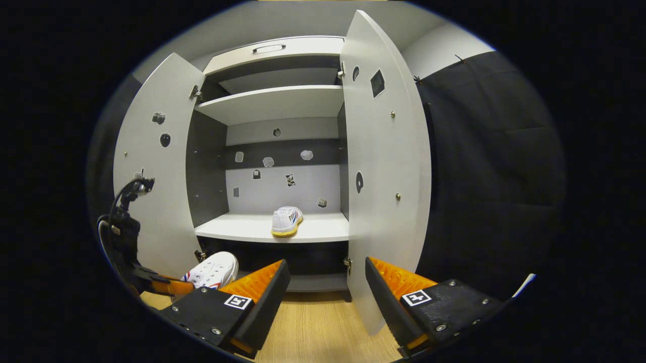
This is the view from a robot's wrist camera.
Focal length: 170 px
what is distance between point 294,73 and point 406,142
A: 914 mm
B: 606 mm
B
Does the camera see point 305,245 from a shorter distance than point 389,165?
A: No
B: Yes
A
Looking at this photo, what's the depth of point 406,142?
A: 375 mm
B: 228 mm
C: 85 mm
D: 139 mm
D
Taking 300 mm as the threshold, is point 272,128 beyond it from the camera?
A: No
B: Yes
B
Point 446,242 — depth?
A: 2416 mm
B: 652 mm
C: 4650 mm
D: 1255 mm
B
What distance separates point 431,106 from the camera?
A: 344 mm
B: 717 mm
B
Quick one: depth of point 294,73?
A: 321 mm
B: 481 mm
B
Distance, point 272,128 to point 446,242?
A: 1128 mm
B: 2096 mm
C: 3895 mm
A
